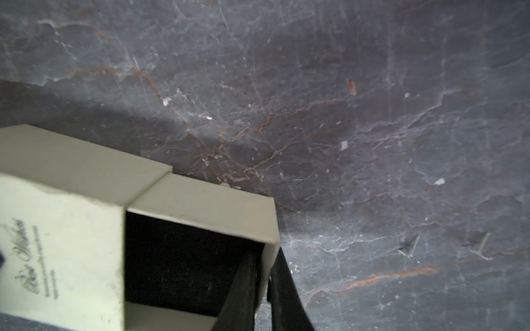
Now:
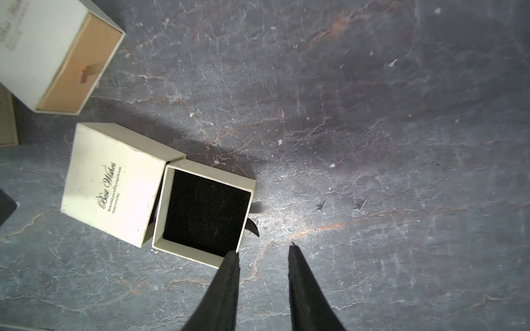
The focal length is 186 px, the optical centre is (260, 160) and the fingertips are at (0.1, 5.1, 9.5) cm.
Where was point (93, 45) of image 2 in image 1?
out of view
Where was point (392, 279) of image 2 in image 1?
[497, 328]
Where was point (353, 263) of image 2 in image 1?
[442, 313]
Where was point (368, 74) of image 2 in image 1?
out of view
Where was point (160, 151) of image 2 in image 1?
[112, 180]
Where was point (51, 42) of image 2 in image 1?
out of view
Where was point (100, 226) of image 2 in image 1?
[43, 319]
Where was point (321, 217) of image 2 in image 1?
[403, 259]
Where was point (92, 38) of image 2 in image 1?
out of view
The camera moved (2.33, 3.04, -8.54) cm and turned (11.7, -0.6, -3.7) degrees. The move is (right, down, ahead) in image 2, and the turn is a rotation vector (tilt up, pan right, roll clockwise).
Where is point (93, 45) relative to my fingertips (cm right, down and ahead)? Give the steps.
Same point in image 1: out of view, so can't triangulate
Depth ≈ 15.8 cm
Right of the camera ≈ -14.3 cm
Down from the camera ≈ -9.1 cm
From the fingertips = (right, down, depth) − fingertips = (-14.3, -9.1, 15.8) − (0.1, 5.1, 9.5) = (-14.4, -14.2, 6.3) cm
Between the fingers? no
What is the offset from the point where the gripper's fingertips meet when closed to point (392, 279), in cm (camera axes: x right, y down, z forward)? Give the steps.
Same point in image 1: (497, 328)
Lens distortion: small
Corrected for the turn = (497, 328) rotated by (-11.7, 0.6, 3.7) degrees = (552, 440)
Parallax in y = 440 − 279 = 161 px
Pixels from centre = 440 − 160 = 280 px
Depth = (focal length × move down − pixels from centre × move ahead) ÷ parallax = (186 × 3.04 − 280 × (-8.54)) ÷ 161 = (565.44 − (-2391.2)) ÷ 161 = 2956.64 ÷ 161 = 18.4 cm
Right of the camera ≈ 13.0 cm
Down from the camera ≈ 11.0 cm
From the fingertips = (right, down, depth) − fingertips = (13.0, 11.0, 18.4) − (0.1, 5.1, 9.5) = (12.9, 5.9, 8.9) cm
Between the fingers? no
